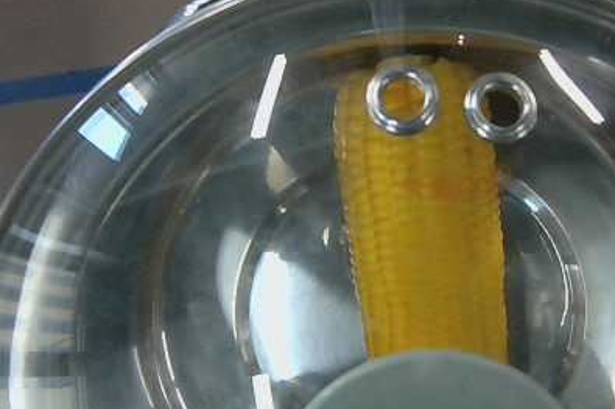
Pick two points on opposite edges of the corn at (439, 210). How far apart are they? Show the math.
Real size: about 4.9 cm
Edges: (346, 222), (497, 203)
Size in pixels = sqrt((497 - 346)^2 + (222 - 203)^2) = 152 px
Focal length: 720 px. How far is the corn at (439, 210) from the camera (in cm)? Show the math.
Depth = focal length * real size / size in pixels = 720 * 4.9 / 152 = 23.2 cm
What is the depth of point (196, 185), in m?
0.216
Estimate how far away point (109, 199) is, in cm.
19.5
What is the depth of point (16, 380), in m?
0.197
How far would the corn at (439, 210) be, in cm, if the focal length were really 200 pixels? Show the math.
Depth = focal length * real size / size in pixels = 200 * 4.9 / 152 = 6.4 cm
